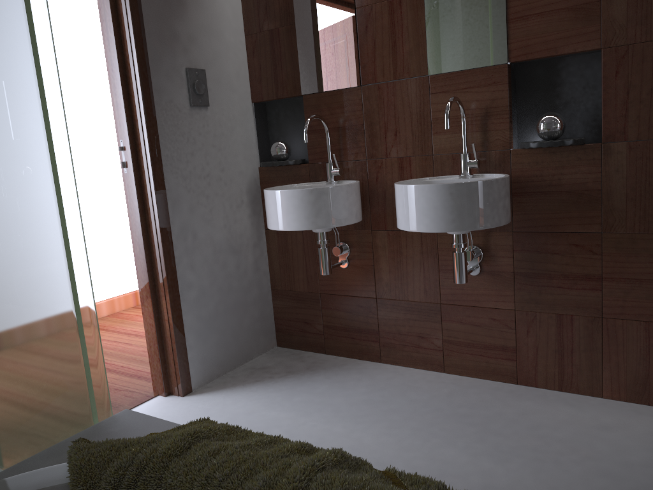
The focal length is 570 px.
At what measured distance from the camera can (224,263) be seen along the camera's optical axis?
2.67m

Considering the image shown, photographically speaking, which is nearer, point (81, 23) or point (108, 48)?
point (108, 48)

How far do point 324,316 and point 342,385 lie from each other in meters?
0.43

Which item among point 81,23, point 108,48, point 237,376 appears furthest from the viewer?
point 81,23

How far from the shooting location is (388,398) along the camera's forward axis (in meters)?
2.30

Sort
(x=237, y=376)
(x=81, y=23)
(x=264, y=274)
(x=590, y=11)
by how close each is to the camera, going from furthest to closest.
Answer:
1. (x=81, y=23)
2. (x=264, y=274)
3. (x=237, y=376)
4. (x=590, y=11)

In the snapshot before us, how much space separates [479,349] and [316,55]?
1.47 meters

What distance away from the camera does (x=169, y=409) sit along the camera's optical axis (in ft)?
7.75

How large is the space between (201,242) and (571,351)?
5.27ft

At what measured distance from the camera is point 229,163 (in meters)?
2.69

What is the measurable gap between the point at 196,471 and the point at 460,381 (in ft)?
5.48

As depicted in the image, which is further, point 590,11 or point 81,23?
point 81,23

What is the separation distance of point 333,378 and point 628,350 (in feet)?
3.92

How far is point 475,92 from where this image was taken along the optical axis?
2190 millimetres

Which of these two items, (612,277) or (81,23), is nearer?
(612,277)

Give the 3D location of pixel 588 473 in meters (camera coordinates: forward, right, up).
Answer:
(1.69, 0.78, -0.68)

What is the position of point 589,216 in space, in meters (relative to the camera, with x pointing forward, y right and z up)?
(2.05, 0.95, 0.10)

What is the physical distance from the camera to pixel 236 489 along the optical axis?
88 cm

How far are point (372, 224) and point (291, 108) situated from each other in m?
0.75

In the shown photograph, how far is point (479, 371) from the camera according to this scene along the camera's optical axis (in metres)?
2.40

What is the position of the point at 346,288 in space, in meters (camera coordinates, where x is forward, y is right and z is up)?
(2.70, 0.10, -0.21)

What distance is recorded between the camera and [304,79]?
260cm

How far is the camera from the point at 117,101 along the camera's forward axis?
2.30m
